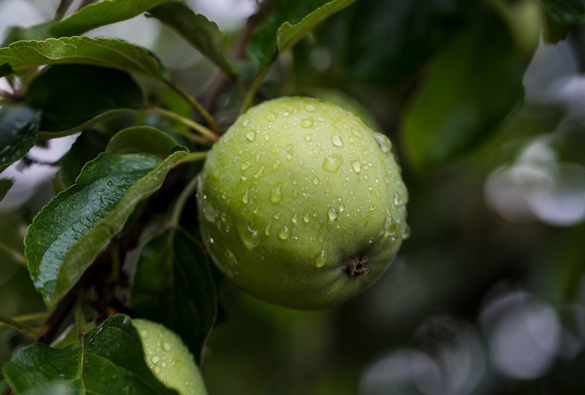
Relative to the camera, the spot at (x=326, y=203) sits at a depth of 25.1 centimetres.
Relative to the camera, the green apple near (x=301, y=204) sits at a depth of 25.0 centimetres.
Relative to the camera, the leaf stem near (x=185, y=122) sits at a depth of 29.7 centimetres.
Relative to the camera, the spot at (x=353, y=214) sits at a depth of 25.3 centimetres.
